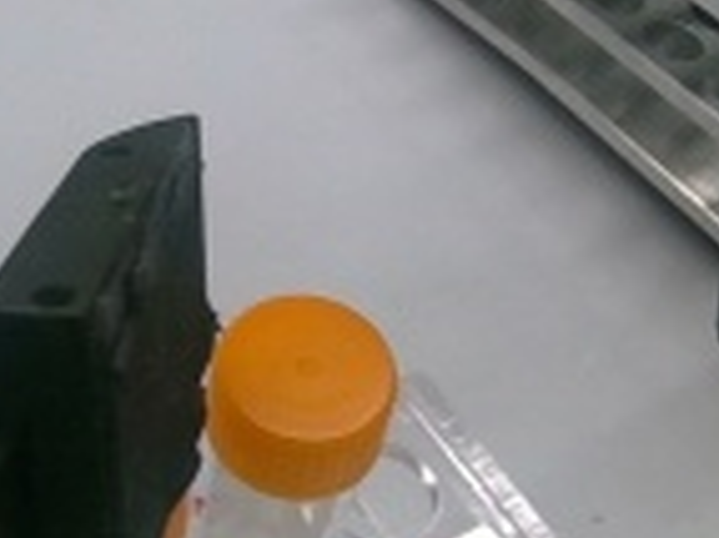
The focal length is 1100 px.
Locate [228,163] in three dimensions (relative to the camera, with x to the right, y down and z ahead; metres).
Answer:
(-0.037, -0.030, 0.308)

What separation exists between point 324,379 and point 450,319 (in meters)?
0.169

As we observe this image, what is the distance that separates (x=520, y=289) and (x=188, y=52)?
0.416 feet

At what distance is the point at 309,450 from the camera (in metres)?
0.117

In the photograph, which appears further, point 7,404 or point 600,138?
point 600,138

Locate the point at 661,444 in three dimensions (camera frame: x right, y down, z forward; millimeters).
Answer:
(74, 43, 273)

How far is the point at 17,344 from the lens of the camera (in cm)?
7.0

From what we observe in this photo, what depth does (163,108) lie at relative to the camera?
319 millimetres

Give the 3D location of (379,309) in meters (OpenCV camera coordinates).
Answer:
(0.005, 0.010, 0.284)

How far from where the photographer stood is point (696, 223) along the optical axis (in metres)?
0.325

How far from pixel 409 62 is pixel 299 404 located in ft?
0.814

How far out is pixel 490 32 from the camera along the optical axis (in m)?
0.346

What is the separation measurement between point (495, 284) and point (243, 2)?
0.435 ft

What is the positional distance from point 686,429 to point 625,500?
0.095 feet

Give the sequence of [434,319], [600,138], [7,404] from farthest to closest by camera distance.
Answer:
[600,138]
[434,319]
[7,404]

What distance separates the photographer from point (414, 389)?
0.599 ft

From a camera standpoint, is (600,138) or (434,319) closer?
(434,319)

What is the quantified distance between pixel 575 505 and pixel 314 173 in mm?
117

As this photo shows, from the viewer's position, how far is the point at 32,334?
0.070 m

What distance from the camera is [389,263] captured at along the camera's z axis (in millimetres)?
295

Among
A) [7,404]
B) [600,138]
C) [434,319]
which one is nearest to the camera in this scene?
[7,404]

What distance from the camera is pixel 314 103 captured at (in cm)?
33.1
